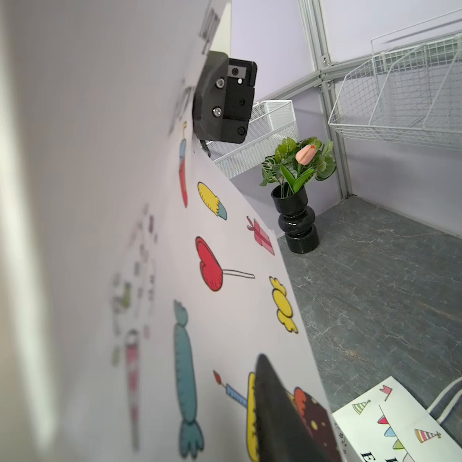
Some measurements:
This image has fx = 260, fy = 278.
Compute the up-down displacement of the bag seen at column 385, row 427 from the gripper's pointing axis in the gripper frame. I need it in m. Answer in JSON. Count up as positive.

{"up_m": -0.328}

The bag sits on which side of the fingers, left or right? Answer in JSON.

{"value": "right"}

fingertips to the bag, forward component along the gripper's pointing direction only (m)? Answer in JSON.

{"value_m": 0.154}

